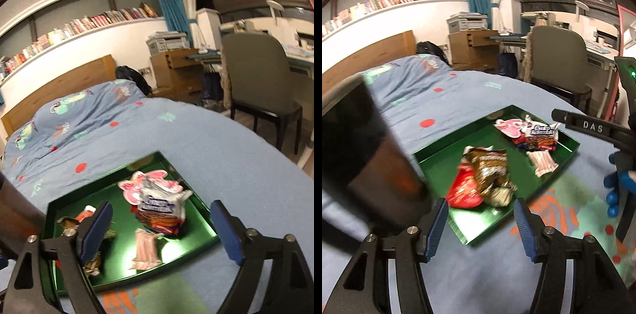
1. Distance of the striped packet @ (x=145, y=251) from the lens?
It's 16.1 cm away.
2. I'd like to know the distance between the spot at (x=200, y=200) and the striped packet @ (x=145, y=251).
That's roughly 10.2 cm.
3. Out of the green tray @ (x=69, y=203) and the grey chair @ (x=259, y=80), which one is the farther away?
I think the grey chair.
4. What's the distance between the green tray @ (x=69, y=203) and the spot at (x=75, y=55)?
Close to 170.0 cm.
5. By what amount is the spot at (x=101, y=47) deeper than the spot at (x=226, y=238)?
About 119.8 cm further away.
6. Please compute the straight-line distance between the cookie bag @ (x=160, y=213) and the grey chair @ (x=259, y=80).
Around 80.6 cm, point to point.
7. Give me the range from the camera to the spot at (x=276, y=230).
I'd estimate 13.7 cm.
8. What's the camera depth reading for the cookie bag @ (x=160, y=213)?
The cookie bag @ (x=160, y=213) sits about 18.4 cm away.
